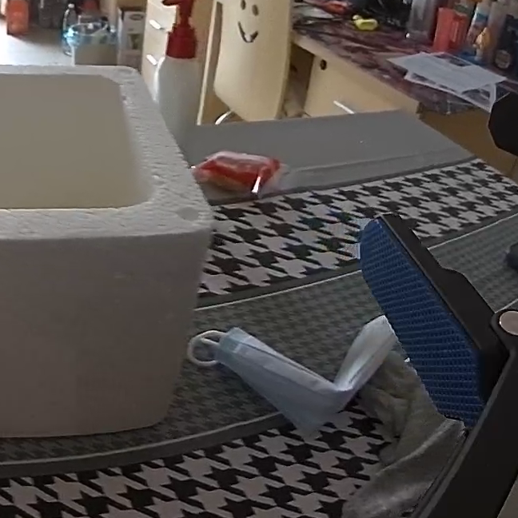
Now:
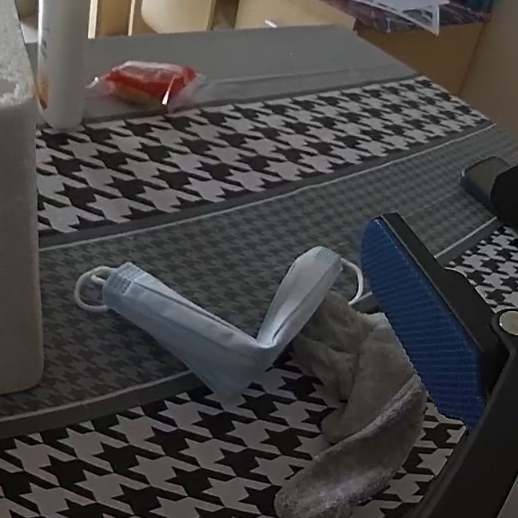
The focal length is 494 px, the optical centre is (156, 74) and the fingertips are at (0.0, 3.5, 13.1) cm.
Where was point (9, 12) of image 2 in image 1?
[171, 143]
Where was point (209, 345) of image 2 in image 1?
[300, 390]
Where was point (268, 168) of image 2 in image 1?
[342, 248]
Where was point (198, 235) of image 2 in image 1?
[285, 305]
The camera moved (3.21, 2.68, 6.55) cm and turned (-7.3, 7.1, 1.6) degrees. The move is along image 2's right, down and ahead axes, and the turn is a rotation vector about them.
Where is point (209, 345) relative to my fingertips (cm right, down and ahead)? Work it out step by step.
In image 1: (300, 390)
Lens distortion: too large to triangulate
Estimated depth ~ 18.9 cm
Right of the camera ~ 2.3 cm
Down from the camera ~ 11.7 cm
Offset = (right, down, depth) - fingertips = (2.3, 11.7, 18.9) - (0.0, 3.5, 13.1) = (2.3, 8.2, 5.8) cm
Between the fingers? no
